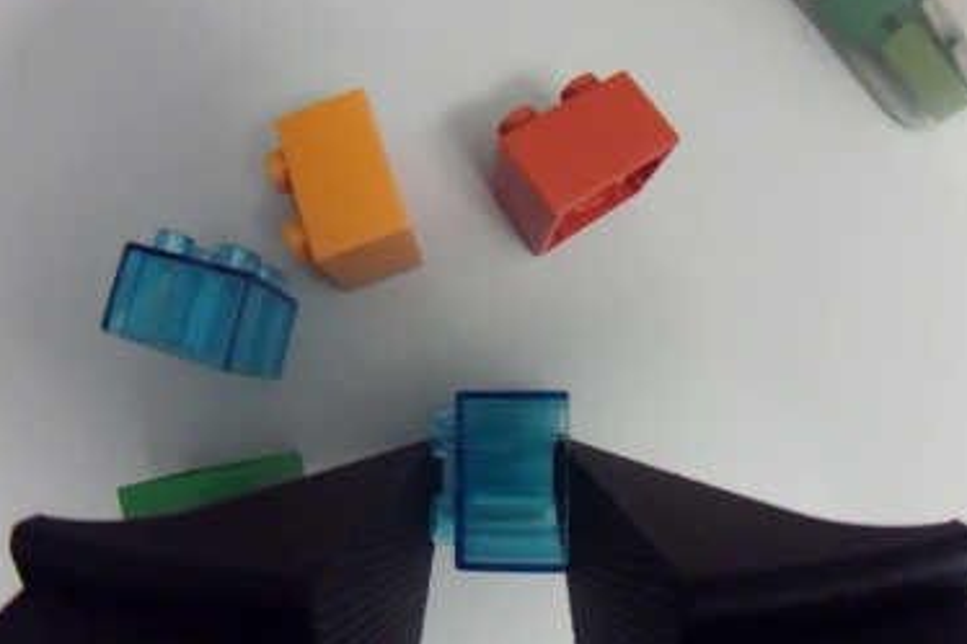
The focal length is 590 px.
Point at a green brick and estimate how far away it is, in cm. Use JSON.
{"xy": [171, 495], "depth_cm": 9.2}
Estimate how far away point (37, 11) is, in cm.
14.2
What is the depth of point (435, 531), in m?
0.095
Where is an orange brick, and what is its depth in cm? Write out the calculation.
Pixel: (350, 236)
Edge pixels: (298, 208), (391, 176)
Size in the image = sqrt((391 - 298)**2 + (208 - 176)**2) = 98 px
Physical size ~ 1.8 cm
Depth = focal length * physical size / size in the image = 590 * 1.8 / 98 = 10.8 cm
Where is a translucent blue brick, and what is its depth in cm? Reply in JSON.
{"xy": [200, 303], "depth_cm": 10.0}
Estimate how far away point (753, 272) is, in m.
0.139
